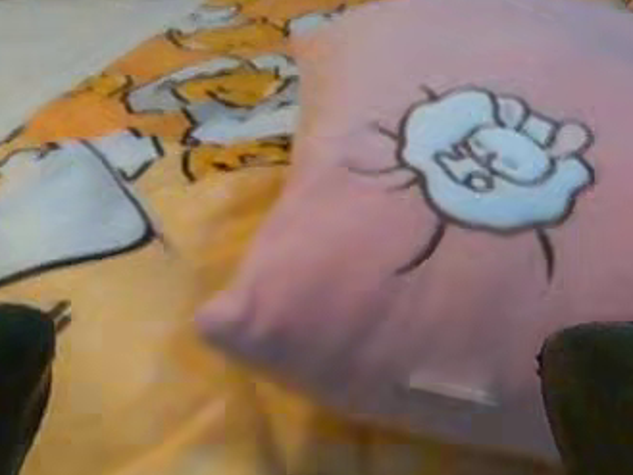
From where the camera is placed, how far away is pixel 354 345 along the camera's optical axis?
27.0 cm

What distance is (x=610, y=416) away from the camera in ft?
0.294

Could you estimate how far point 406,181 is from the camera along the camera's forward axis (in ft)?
0.973

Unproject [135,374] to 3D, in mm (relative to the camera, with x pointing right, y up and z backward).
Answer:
(-73, -56, -313)

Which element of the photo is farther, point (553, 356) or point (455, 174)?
point (455, 174)

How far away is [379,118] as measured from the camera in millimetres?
332

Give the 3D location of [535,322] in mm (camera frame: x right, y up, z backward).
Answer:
(72, -28, -268)

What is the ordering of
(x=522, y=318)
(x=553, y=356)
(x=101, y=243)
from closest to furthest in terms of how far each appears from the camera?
1. (x=553, y=356)
2. (x=522, y=318)
3. (x=101, y=243)

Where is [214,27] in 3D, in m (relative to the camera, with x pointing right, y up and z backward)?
(-0.133, 0.270, -1.034)

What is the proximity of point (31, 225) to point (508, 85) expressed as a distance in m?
0.227

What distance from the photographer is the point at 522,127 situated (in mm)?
323

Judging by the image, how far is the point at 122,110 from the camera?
0.734 metres

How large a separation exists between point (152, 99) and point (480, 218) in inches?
21.34

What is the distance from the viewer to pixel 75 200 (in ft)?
1.282

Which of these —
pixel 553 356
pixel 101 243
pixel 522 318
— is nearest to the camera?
pixel 553 356

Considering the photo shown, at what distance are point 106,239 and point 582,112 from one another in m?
0.216

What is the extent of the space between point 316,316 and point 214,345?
0.120 feet

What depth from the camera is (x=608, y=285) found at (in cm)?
27.2

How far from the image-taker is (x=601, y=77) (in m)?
0.364

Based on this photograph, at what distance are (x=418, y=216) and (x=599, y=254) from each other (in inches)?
2.40

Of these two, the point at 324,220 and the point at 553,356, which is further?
the point at 324,220

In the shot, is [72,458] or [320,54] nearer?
[72,458]
